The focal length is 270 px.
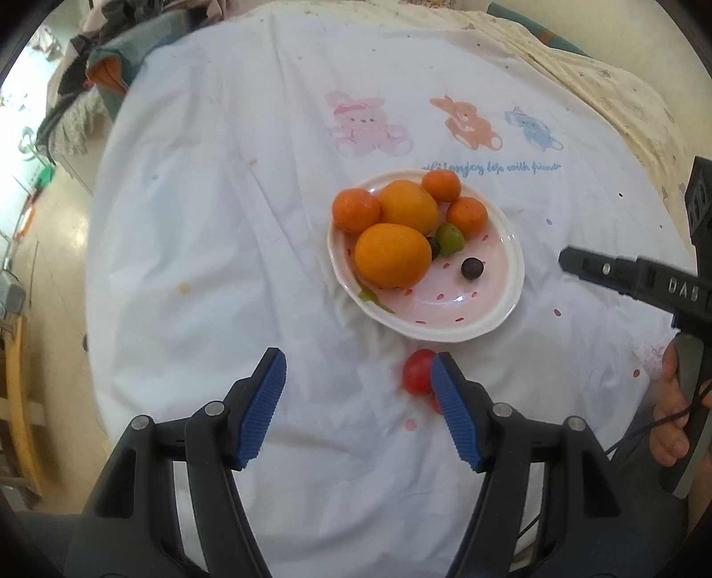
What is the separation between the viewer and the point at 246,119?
12.11 inches

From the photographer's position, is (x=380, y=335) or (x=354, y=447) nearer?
(x=354, y=447)

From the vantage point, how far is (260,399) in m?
0.086

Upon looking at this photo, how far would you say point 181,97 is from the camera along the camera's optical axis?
280 mm

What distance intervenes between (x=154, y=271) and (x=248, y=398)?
202 mm

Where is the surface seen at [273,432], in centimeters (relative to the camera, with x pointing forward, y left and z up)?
(17.5, 6.2, -10.9)

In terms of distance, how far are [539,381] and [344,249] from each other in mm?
227

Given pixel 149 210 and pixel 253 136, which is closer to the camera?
pixel 149 210

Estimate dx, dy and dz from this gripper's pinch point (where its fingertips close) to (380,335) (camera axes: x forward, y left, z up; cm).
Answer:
(9.9, -2.0, -0.8)

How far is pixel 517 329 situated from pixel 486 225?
0.398 feet

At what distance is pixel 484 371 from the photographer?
219 mm

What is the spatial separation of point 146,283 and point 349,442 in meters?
0.223

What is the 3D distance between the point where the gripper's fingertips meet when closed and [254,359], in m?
0.103

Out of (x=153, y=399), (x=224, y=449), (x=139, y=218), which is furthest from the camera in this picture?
(x=139, y=218)

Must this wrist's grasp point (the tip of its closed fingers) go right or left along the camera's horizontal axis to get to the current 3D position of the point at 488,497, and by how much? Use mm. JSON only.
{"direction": "right", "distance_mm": 30}

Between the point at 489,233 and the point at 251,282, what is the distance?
9.85 inches

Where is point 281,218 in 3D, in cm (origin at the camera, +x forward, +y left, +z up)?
(25.8, 7.5, 6.5)

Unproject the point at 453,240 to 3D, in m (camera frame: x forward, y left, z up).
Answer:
(0.257, -0.095, 0.044)

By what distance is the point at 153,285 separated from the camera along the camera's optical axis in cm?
19.7

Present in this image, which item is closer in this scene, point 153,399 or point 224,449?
point 224,449

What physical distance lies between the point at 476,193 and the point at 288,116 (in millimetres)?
267

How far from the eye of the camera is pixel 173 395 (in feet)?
0.556

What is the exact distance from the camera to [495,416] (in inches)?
2.72

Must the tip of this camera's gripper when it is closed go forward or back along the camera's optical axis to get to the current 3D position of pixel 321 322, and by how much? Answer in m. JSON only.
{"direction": "forward", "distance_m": 0.091}

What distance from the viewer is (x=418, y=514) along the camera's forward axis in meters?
0.154

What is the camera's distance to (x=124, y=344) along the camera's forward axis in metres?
0.178

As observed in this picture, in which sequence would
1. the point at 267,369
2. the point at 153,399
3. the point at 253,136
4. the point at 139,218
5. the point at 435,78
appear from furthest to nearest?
the point at 435,78, the point at 253,136, the point at 139,218, the point at 153,399, the point at 267,369
